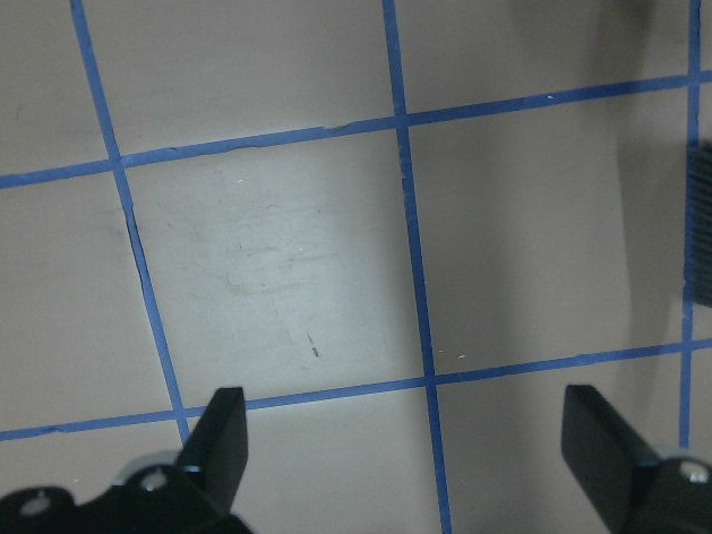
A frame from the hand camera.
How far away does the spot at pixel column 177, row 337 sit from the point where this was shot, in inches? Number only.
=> 19.0
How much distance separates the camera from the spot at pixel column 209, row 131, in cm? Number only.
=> 43.6
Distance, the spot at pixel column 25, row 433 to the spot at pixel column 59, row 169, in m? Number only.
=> 0.259
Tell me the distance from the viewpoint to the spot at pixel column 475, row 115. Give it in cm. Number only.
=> 43.2
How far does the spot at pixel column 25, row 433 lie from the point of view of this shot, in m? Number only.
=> 0.510
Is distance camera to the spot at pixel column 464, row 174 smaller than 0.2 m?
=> No.
